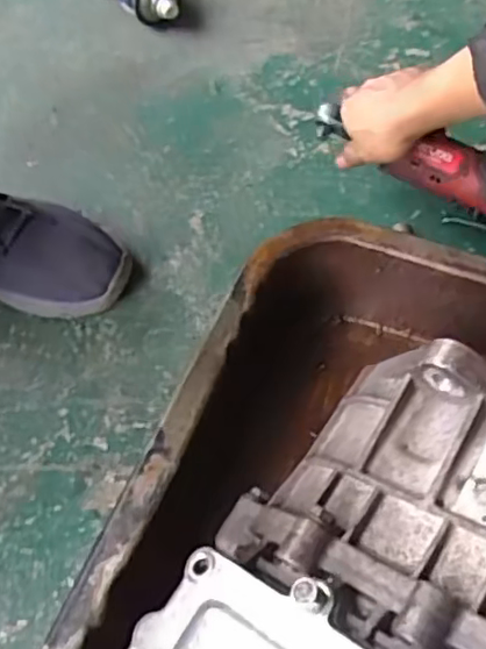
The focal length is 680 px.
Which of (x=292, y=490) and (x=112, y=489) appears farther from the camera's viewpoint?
(x=112, y=489)

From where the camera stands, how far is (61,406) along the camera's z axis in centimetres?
56.8

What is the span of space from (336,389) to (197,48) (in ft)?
1.472

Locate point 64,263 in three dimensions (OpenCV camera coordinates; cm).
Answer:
(-14.9, -5.1, 58.3)

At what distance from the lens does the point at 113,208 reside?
0.661 metres

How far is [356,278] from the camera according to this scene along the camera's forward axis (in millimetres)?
521

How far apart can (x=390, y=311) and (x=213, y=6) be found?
0.480 m

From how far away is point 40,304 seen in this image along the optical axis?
0.605 m

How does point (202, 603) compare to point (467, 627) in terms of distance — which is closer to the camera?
point (467, 627)

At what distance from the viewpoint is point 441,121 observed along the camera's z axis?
46.7 cm

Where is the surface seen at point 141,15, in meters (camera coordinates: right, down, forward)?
(-0.113, -0.347, 0.775)

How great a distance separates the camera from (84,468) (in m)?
0.542

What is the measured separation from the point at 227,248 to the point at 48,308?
6.56 inches

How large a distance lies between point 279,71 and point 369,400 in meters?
0.478

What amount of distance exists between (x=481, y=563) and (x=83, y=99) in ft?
2.091

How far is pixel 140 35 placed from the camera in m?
0.785

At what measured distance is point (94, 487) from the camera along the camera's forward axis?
1.745 ft

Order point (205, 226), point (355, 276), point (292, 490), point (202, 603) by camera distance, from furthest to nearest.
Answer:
point (205, 226)
point (355, 276)
point (292, 490)
point (202, 603)

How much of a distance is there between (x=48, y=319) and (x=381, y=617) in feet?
1.353

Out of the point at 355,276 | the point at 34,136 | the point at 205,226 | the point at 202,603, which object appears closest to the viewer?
the point at 202,603

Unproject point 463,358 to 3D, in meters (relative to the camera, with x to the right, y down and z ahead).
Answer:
(0.114, 0.018, 0.347)

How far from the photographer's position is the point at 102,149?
0.711m

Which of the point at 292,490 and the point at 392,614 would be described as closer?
the point at 392,614
